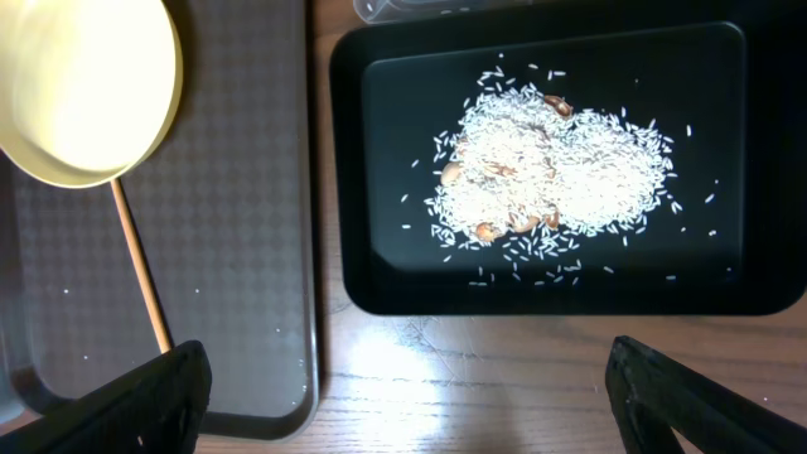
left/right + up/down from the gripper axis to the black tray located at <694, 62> Go 0.185 m right and 0.058 m up.
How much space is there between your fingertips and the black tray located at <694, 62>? I'd put it at 0.283 m.
